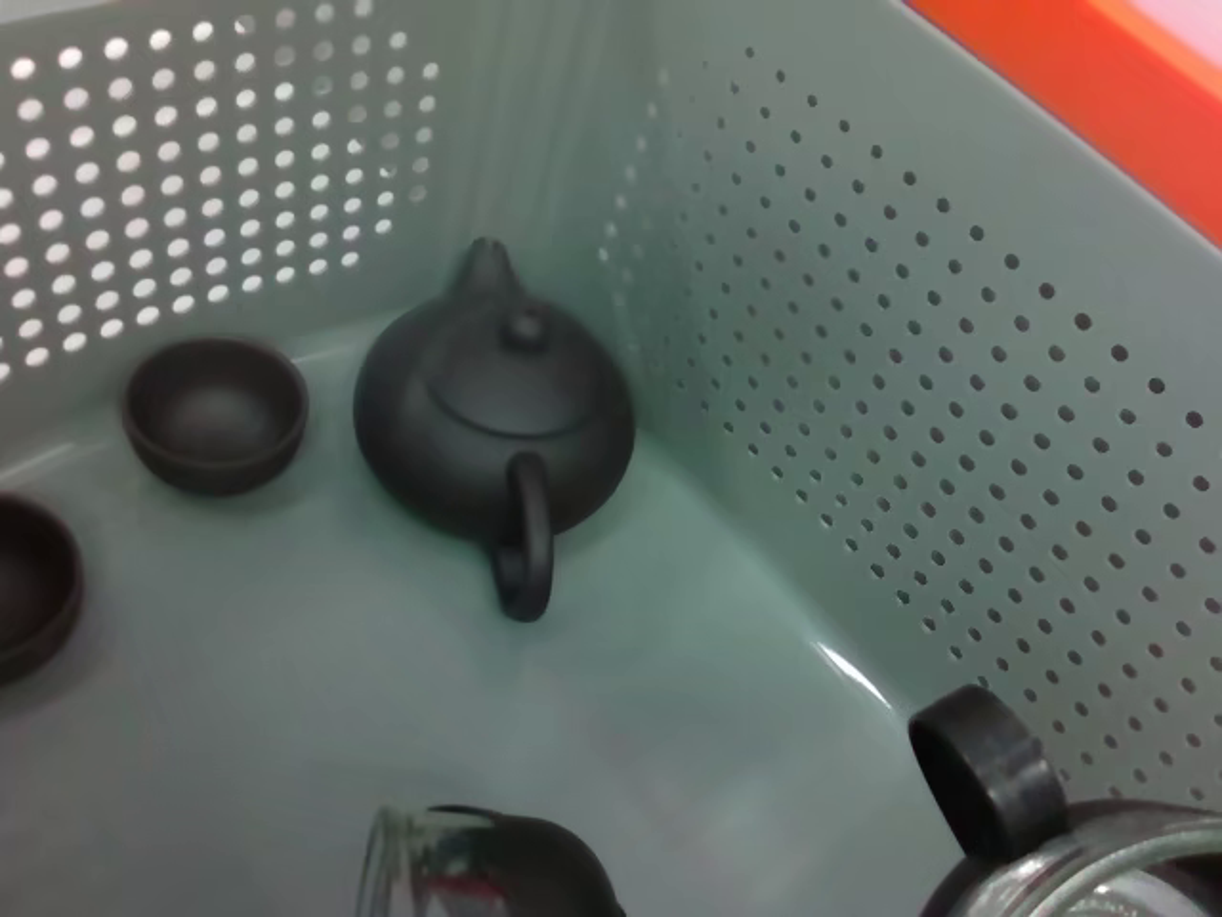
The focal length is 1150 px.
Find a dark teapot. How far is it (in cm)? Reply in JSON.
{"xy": [493, 411], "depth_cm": 32.1}
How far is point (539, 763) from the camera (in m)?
0.31
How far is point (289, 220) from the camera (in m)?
0.33
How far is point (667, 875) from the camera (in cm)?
29.7
